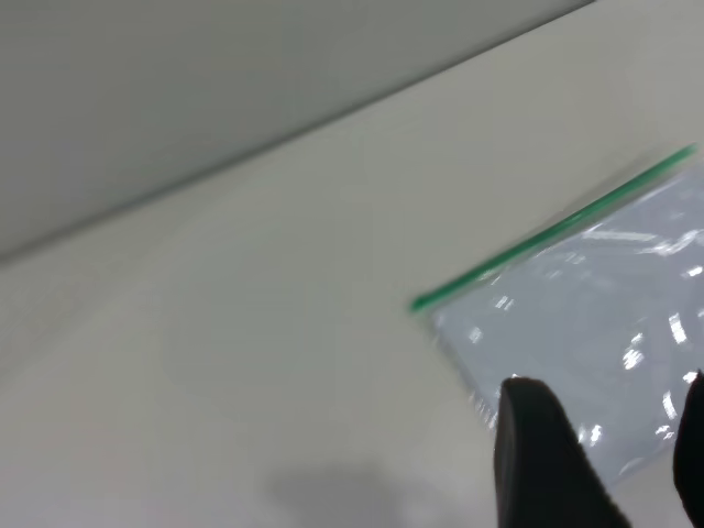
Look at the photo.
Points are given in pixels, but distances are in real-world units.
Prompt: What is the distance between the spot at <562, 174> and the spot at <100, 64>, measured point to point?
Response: around 450mm

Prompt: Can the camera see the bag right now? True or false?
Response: true

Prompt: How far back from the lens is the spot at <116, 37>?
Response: around 498mm

